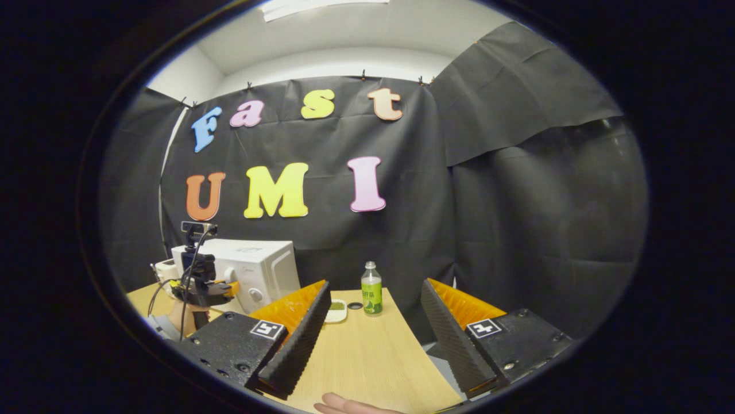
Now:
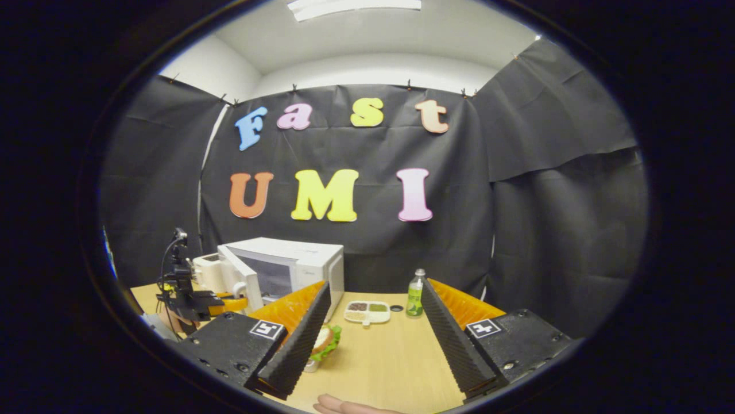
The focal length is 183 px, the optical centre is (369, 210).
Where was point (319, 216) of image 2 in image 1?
[271, 213]
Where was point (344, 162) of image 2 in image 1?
[295, 155]
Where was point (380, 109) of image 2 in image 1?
[331, 100]
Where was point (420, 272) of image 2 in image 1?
[370, 265]
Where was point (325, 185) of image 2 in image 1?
[275, 180]
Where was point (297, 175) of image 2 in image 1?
[248, 172]
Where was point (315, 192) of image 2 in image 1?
[266, 189]
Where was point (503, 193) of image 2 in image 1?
[462, 177]
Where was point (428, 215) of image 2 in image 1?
[381, 204]
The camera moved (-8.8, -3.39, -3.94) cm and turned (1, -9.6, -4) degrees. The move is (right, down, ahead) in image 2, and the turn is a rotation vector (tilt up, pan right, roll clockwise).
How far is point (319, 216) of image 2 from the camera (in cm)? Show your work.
In image 1: (271, 213)
Lens distortion: too large to triangulate
Depth by eye ≈ 93.2 cm
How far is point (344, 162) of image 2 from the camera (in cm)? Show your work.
In image 1: (295, 155)
Lens distortion: too large to triangulate
Depth by eye ≈ 95.0 cm
